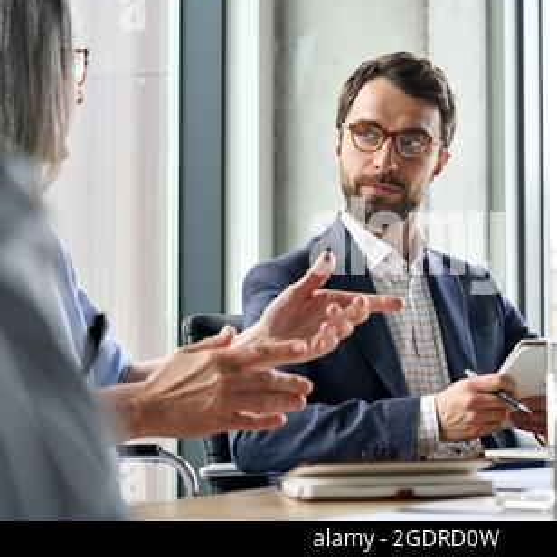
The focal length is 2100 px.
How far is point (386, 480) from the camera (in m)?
1.61
